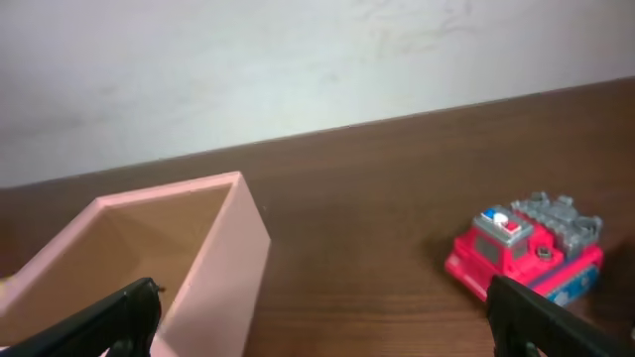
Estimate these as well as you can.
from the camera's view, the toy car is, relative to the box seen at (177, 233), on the right.
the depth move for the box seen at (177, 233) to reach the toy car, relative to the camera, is closer
